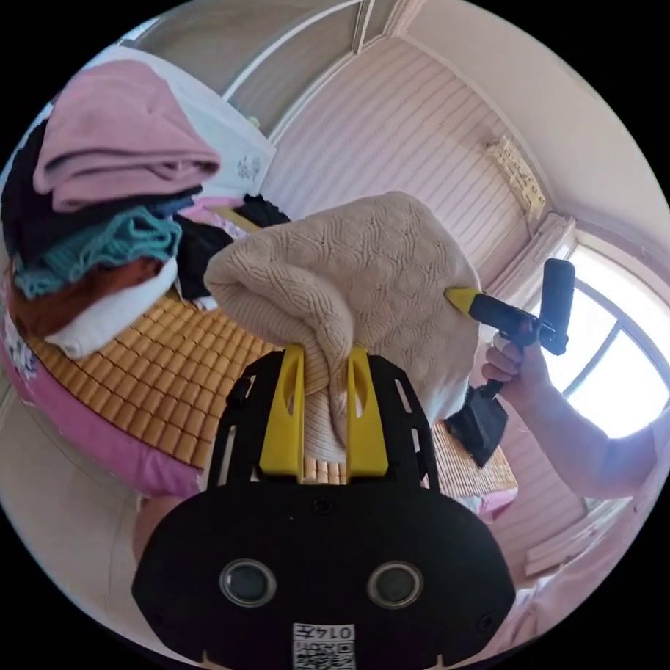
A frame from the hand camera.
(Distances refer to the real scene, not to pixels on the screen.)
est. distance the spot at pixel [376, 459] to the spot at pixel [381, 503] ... 2 centimeters
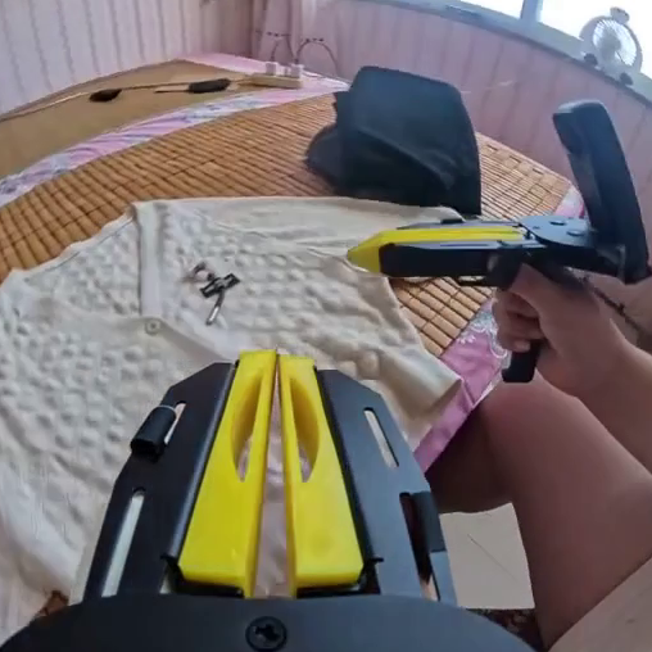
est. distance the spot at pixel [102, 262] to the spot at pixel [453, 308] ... 51 centimeters
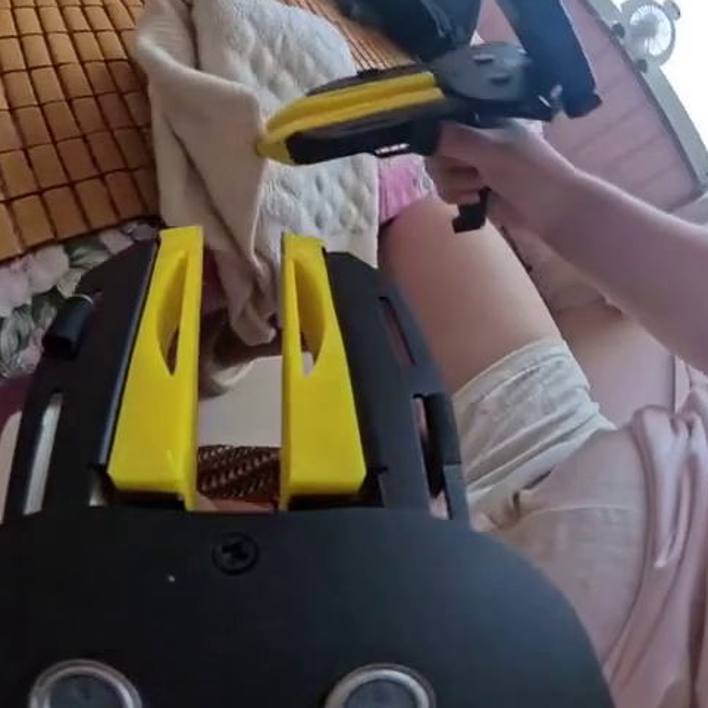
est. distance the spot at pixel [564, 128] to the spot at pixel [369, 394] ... 187 centimeters
